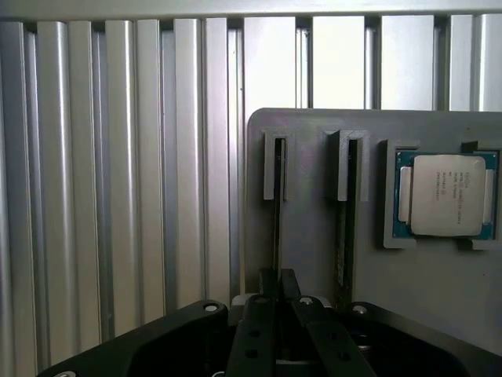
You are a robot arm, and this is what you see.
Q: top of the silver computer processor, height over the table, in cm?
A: Approx. 2.2 cm.
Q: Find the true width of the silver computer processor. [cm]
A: Approx. 3.7 cm.
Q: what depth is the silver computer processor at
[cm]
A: Approx. 15.8 cm.
